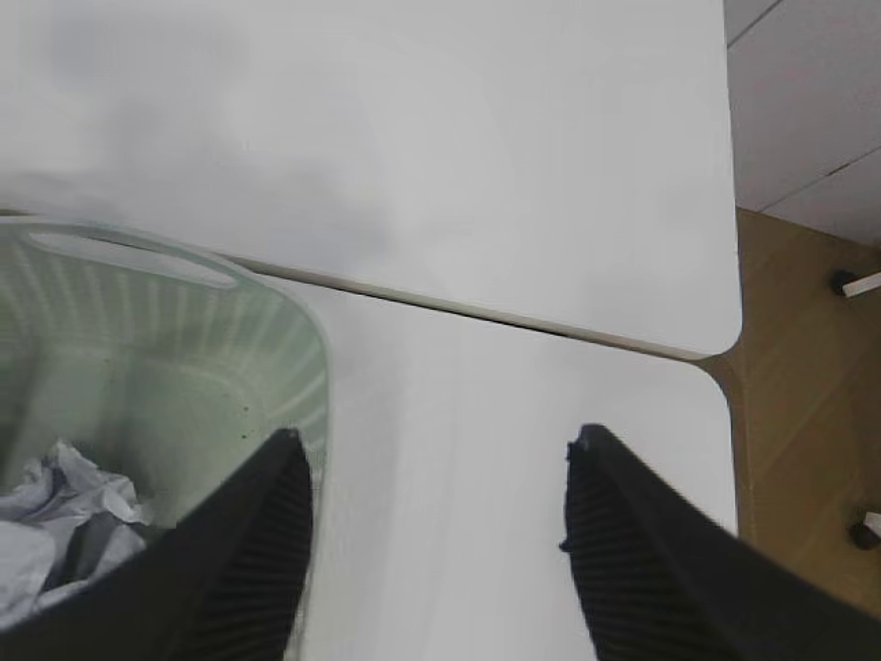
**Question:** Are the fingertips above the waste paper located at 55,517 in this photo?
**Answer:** yes

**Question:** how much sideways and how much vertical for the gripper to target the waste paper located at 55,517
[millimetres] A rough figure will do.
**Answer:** 133 mm left and 94 mm down

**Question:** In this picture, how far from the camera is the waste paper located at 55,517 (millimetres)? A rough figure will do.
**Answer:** about 240 mm

